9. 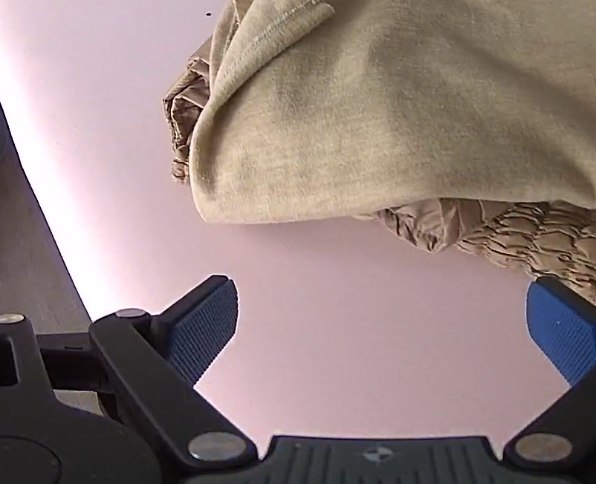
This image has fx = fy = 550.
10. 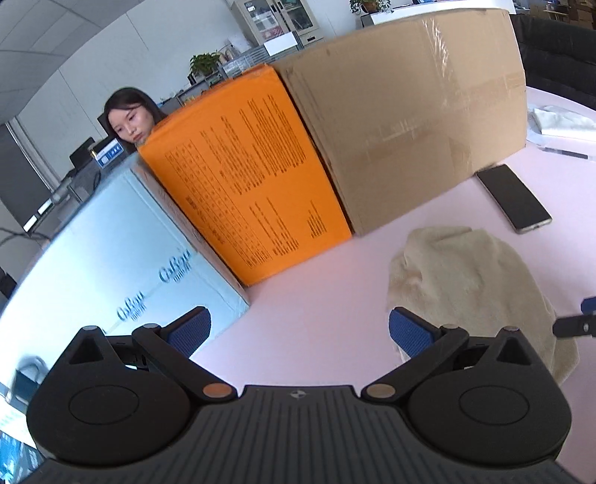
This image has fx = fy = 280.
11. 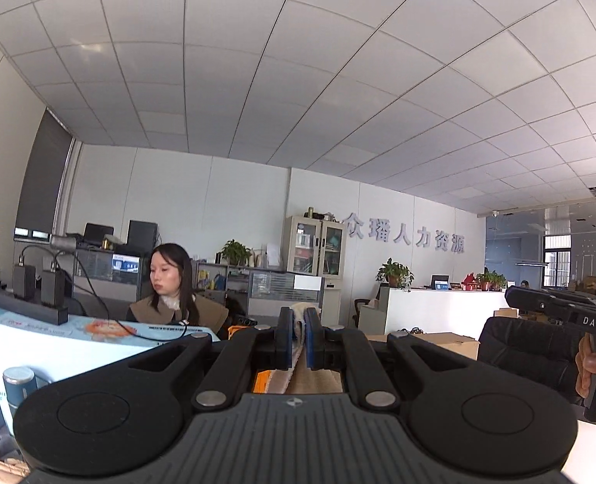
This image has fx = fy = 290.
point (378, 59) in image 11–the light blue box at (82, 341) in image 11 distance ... 225 cm
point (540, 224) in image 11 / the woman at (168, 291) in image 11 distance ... 651 cm
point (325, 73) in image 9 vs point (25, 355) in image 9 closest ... point (25, 355) in image 9
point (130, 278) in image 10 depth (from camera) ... 28 cm
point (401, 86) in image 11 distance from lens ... 204 cm
